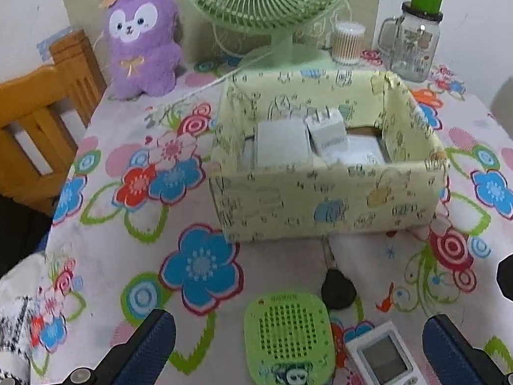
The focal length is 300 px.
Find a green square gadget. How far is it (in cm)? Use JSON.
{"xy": [290, 352], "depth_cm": 23.3}
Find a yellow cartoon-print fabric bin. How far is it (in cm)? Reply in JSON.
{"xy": [290, 200], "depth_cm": 23.9}
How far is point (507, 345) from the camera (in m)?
0.236
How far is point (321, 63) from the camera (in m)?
0.462
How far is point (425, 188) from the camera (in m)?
0.241
